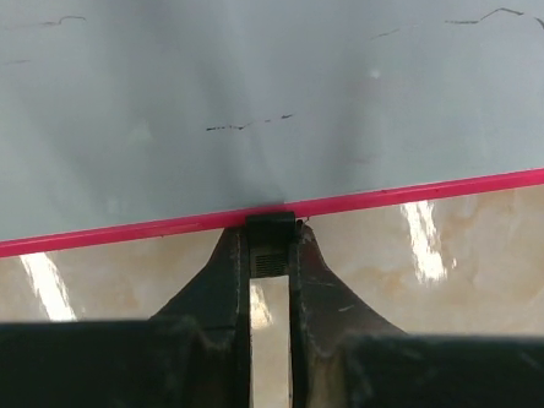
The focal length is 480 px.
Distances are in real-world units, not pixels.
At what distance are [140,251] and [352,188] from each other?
2.87 inches

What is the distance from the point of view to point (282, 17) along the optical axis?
122 millimetres

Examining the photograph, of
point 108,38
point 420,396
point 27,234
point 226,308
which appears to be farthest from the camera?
point 27,234

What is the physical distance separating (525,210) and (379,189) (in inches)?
2.44

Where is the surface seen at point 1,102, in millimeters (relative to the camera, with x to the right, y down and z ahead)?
(-74, -28, 128)

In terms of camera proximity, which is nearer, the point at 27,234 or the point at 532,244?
the point at 27,234

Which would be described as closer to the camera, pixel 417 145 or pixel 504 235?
pixel 417 145

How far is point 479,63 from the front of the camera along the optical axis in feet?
0.42

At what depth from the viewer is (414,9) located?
4.81 inches

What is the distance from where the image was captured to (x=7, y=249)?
148mm

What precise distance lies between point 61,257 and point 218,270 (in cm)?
7.8

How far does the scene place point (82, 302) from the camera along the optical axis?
0.16m

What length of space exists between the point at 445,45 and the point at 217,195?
76 mm

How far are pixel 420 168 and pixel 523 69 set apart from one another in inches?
1.54

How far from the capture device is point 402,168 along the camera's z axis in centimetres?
14.1

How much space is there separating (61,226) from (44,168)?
1.9 cm

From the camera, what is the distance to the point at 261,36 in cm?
12.3

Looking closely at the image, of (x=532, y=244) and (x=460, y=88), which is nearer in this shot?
(x=460, y=88)

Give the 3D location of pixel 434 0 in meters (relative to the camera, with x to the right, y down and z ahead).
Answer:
(0.042, -0.053, 0.122)

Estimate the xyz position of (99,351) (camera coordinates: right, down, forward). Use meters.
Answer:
(-0.012, 0.010, 0.034)

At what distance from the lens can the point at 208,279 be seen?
101 millimetres

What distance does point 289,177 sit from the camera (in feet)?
0.46

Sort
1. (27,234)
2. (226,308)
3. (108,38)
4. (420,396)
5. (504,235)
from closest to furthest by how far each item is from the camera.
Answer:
(420,396) → (226,308) → (108,38) → (27,234) → (504,235)
